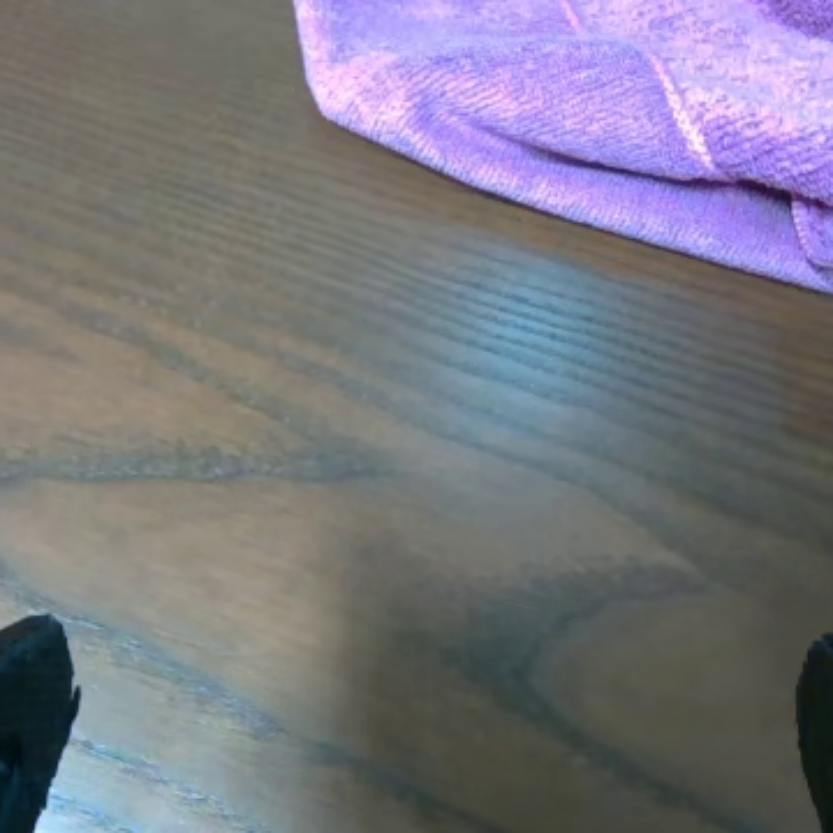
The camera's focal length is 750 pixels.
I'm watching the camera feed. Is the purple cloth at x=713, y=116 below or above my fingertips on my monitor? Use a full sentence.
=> In the photo, the purple cloth at x=713, y=116 is above the fingertips.
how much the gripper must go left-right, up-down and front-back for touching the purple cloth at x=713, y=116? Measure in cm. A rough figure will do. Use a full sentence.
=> Relative to the gripper's fingertips, the purple cloth at x=713, y=116 is positioned 7 centimetres to the right, 6 centimetres up and 14 centimetres forward.
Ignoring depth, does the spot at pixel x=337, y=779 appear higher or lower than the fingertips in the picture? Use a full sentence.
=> The spot at pixel x=337, y=779 is lower in the picture.
